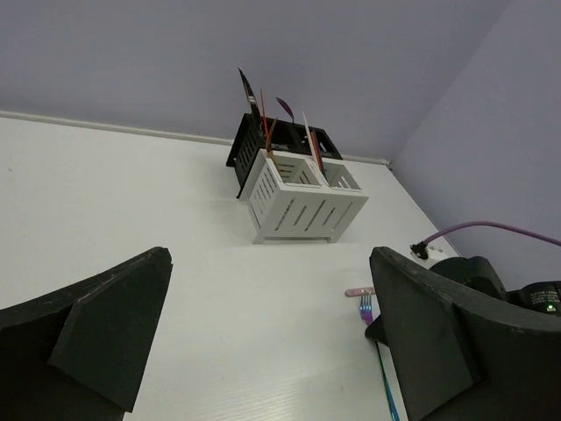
[request] depth from camera for the fork
(Unit: meters) Tell me briefly. It may not be in the frame, in which case answer not visible.
[reply] Looks like 0.598 metres.
[request] How long would a straight line from point 306,405 to point 17,121 be in meters? Tell me briefly.
[reply] approx 0.659 metres
[request] At which pixel can you see any containers, and how far away, in meters? It may not be in the frame, in which case answer not visible.
[reply] 302,211, 0.591 metres
